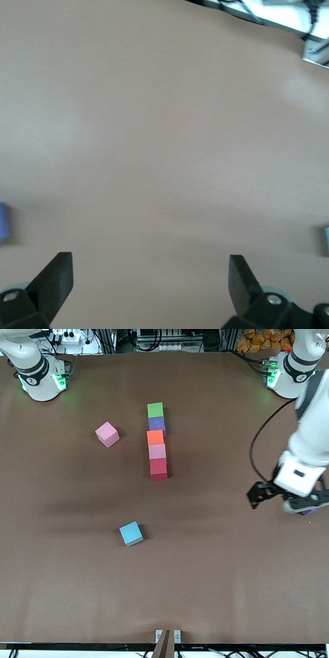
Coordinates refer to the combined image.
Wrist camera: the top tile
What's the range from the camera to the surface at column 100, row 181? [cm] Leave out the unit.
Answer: 45.6
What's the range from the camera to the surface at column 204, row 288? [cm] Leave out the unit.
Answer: 47.2
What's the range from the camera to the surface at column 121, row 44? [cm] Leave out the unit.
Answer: 46.5
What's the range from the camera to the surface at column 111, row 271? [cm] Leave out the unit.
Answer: 45.5
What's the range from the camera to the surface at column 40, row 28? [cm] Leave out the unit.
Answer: 45.1
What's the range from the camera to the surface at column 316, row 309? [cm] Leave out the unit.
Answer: 9.8
